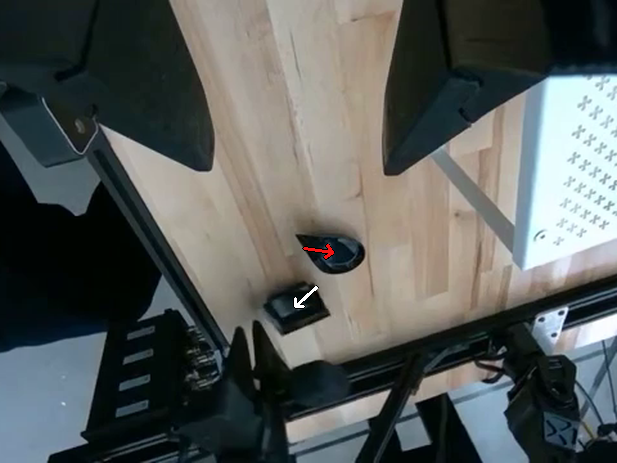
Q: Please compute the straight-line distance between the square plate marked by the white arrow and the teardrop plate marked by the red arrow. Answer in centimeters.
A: Approximately 8.4 cm.
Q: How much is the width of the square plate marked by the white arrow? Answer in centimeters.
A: Approximately 6.1 cm.
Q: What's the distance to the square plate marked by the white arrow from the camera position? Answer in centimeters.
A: Approximately 45.7 cm.
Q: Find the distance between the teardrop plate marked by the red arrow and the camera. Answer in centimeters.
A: Approximately 41.8 cm.
